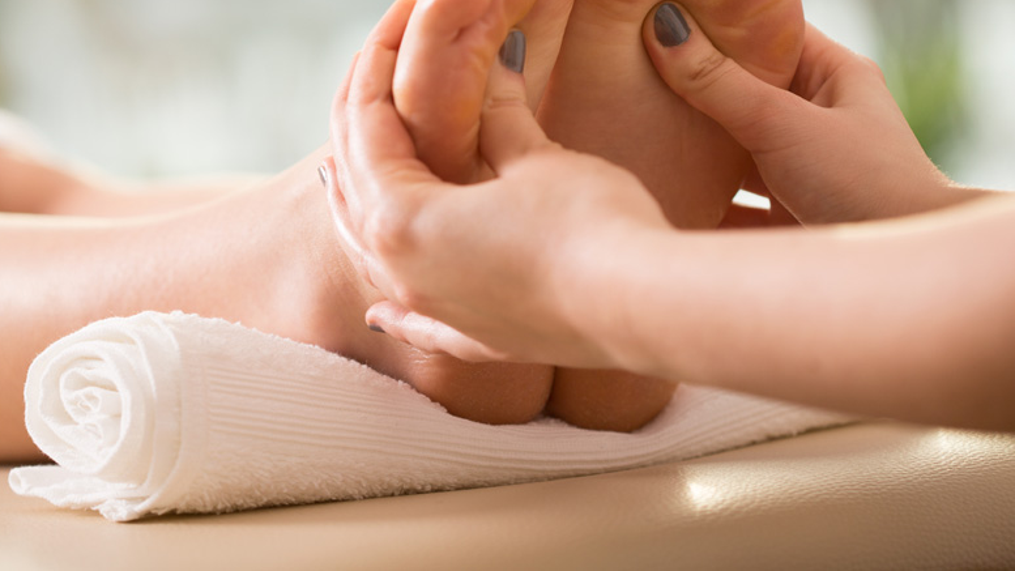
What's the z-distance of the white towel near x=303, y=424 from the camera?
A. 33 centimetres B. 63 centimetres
B
